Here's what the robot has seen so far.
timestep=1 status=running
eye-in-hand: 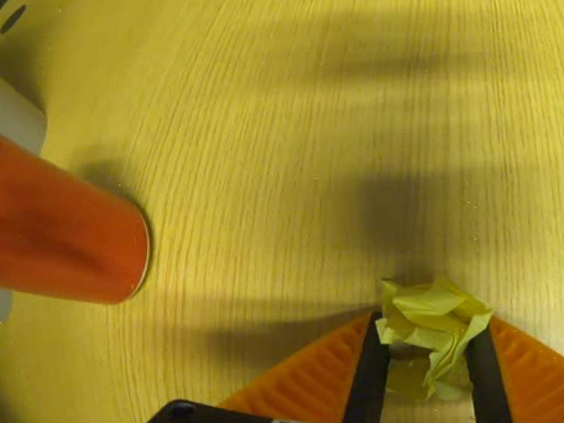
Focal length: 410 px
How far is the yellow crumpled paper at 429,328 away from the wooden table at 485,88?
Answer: 0.118 m
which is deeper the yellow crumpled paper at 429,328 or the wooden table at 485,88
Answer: the wooden table
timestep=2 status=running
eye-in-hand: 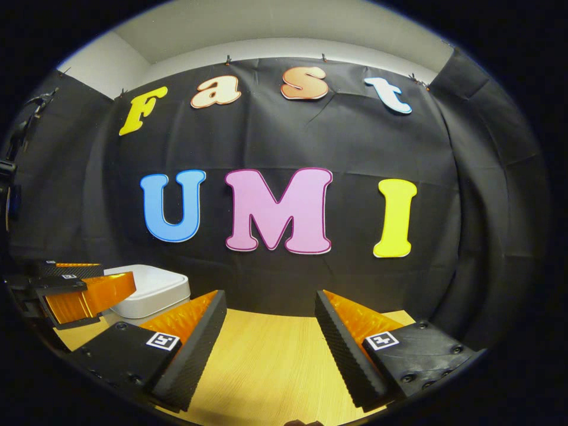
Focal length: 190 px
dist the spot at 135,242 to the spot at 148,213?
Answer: 0.159 m
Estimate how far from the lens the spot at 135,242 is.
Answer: 0.602 m
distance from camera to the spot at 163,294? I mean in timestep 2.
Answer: 0.282 m
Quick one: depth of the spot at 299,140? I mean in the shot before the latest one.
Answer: 0.173 m
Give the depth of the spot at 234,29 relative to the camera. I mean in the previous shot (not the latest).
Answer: 0.214 m
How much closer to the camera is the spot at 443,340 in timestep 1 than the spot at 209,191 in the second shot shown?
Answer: 0.544 m
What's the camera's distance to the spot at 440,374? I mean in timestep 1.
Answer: 0.119 m
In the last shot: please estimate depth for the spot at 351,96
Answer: 0.640 m
